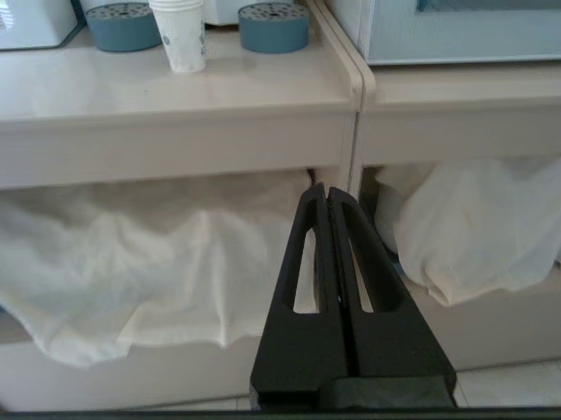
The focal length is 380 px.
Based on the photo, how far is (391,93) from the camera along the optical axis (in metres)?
0.509

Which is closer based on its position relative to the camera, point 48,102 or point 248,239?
point 48,102

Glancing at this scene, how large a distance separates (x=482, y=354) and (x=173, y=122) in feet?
3.362

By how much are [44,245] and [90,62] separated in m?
0.386

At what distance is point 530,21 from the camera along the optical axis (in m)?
0.527

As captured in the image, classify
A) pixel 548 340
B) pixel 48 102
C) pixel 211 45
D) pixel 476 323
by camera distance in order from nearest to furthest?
pixel 48 102, pixel 211 45, pixel 476 323, pixel 548 340

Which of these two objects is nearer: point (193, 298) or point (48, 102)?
point (48, 102)

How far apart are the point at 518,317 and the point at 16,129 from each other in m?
1.074

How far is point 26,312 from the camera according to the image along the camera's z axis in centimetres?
77.2

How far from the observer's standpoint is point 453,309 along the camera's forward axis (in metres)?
0.855

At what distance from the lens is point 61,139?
490 millimetres

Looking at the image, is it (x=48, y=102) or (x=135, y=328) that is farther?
(x=135, y=328)

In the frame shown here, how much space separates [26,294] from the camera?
0.782 m

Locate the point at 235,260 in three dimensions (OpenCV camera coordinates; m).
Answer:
(-0.090, 0.102, 0.772)

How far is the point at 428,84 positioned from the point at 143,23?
1.505 ft

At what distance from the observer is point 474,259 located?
825 millimetres

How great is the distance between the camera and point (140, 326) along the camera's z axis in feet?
2.607

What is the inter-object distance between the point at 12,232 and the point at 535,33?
980 mm

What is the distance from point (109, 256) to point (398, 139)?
59.0 centimetres

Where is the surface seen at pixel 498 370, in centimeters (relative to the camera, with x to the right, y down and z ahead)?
(65.5, 48.4, 110.7)

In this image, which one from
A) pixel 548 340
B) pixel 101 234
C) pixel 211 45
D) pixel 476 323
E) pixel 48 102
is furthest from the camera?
pixel 548 340

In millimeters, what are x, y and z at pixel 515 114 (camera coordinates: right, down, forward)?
(332, -136, 522)

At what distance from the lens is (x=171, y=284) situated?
2.587 feet
